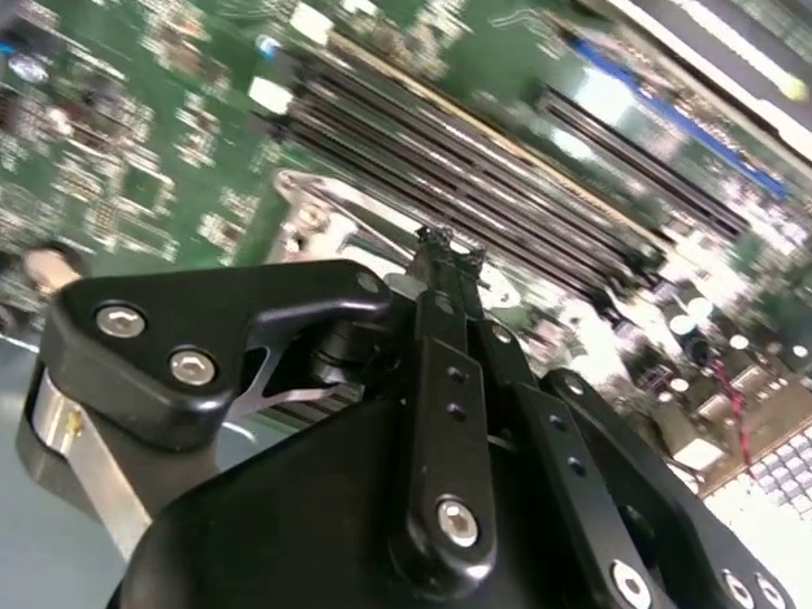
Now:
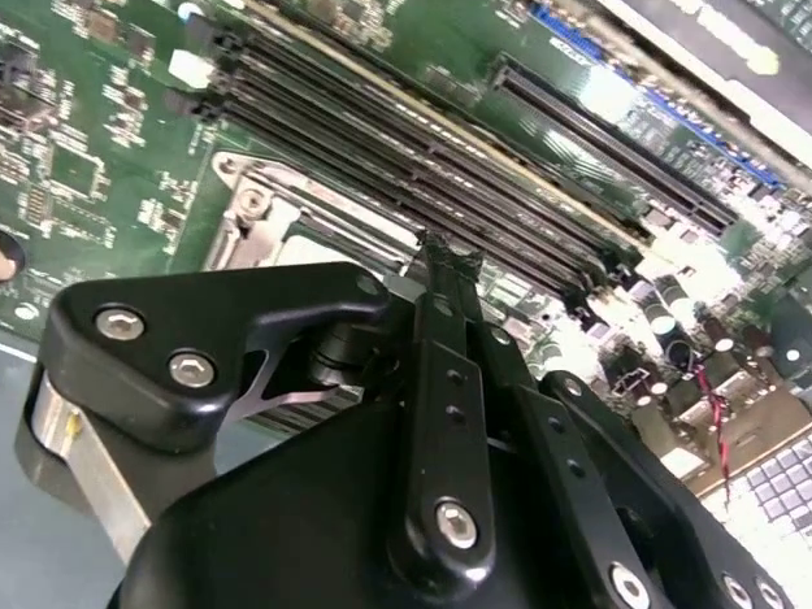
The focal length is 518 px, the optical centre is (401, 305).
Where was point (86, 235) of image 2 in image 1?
[148, 249]
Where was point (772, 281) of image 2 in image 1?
[779, 283]
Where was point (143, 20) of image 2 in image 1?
[222, 53]
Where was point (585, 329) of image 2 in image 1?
[615, 329]
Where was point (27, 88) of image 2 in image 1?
[109, 114]
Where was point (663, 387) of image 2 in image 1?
[684, 383]
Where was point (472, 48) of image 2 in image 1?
[516, 77]
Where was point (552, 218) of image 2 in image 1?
[584, 228]
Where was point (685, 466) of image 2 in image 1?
[705, 458]
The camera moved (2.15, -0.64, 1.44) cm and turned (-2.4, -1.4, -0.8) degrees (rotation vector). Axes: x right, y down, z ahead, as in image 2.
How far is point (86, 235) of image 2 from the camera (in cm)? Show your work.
Same point in image 1: (148, 249)
Lens distortion: small
Corrected for the turn = (148, 249) rotated by (2.4, 1.4, 0.8) degrees = (163, 224)
Parallax in x = 163 − 86 = 77 px
Pixels from centre = 163 − 401 = -238 px
Depth = (focal length × move right − pixels from centre × move ahead) / parallax = (518 × 2.15 − (-238) × 1.44) / 77 = (1113.7 − (-342.72)) / 77 = 1456.42 / 77 = 18.9 cm
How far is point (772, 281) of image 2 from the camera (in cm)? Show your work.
Same point in image 1: (779, 283)
Lens distortion: small
Corrected for the turn = (779, 283) rotated by (2.4, 1.4, 0.8) degrees = (800, 266)
Parallax in x = 800 − 772 = 28 px
Pixels from centre = 800 − 401 = 399 px
Depth = (focal length × move right − pixels from centre × move ahead) / parallax = (518 × 2.15 − 399 × 1.44) / 28 = (1113.7 − 574.56) / 28 = 539.14 / 28 = 19.3 cm
